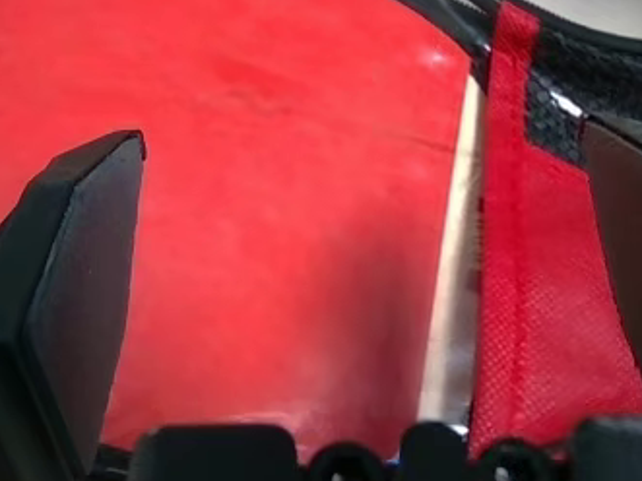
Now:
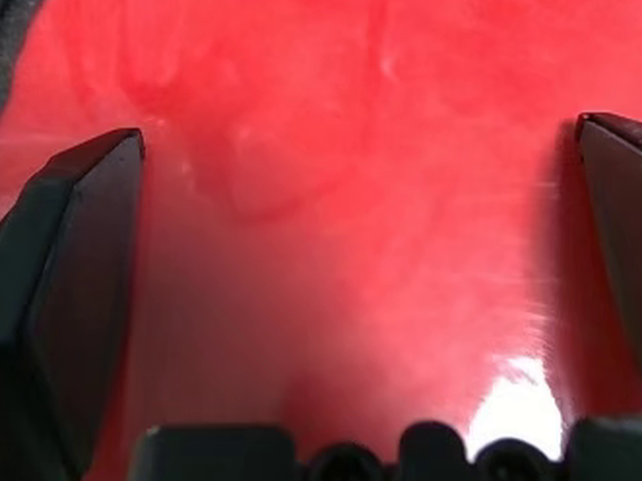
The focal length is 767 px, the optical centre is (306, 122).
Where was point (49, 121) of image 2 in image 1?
out of view
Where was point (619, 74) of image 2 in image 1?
[333, 114]
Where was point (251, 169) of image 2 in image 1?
hidden
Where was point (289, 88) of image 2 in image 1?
[120, 106]
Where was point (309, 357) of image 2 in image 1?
hidden
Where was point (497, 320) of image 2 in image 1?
[245, 252]
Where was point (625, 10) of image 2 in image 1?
[339, 77]
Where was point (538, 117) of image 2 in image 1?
[280, 135]
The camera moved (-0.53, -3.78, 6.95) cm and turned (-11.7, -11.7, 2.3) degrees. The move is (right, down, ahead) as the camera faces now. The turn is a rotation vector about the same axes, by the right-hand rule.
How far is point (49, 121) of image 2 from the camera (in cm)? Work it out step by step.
In image 1: out of view, so can't triangulate
Depth by eye: about 12.6 cm
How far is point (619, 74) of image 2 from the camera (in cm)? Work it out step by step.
In image 1: (333, 114)
Lens distortion: small
Without the rotation = (333, 114) rotated by (11.7, 11.7, -2.3) degrees = (493, -53)
Parallax in y = -53 - 74 = -127 px
Pixels from centre = -53 - 122 = -175 px
Depth = (focal length * move down - pixels from centre * move ahead) / parallax = (767 * (-3.78) - (-175) * 6.95) / (-127) = (-2899.26 - (-1216.25)) / (-127) = -1683.01 / (-127) = 13.3 cm
